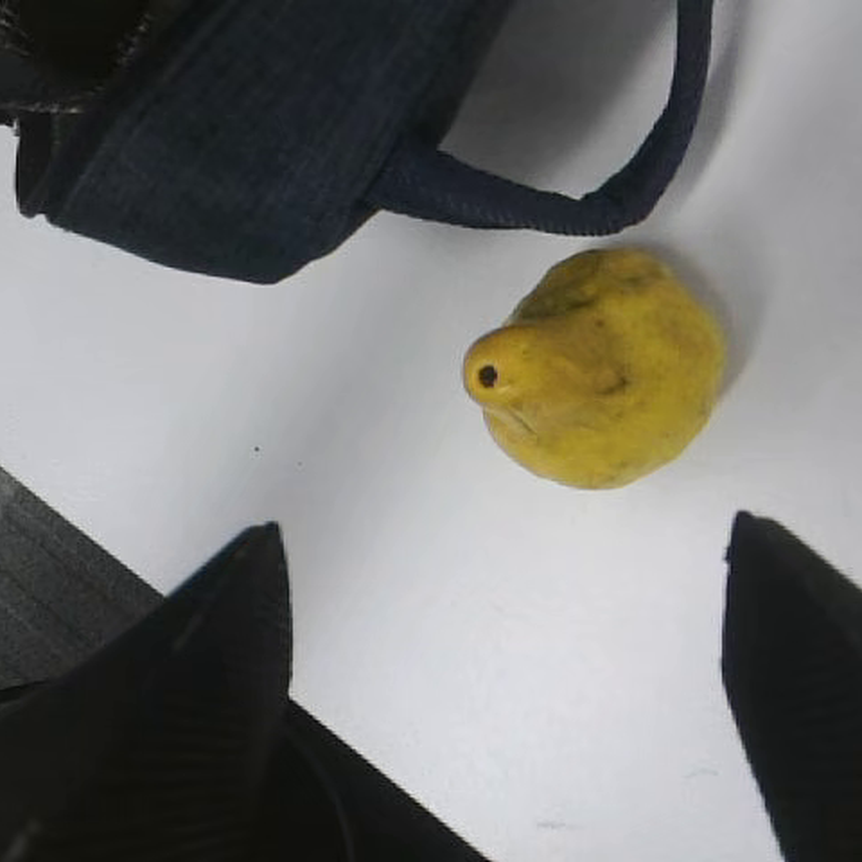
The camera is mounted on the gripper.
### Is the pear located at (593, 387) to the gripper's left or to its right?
Right.

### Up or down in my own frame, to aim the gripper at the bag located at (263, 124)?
Up.

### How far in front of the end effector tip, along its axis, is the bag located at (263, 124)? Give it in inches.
About 2.6 inches.

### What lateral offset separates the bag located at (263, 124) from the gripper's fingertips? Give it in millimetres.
Left: 41 millimetres.

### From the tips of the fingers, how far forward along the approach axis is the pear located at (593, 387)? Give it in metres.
About 0.110 metres.

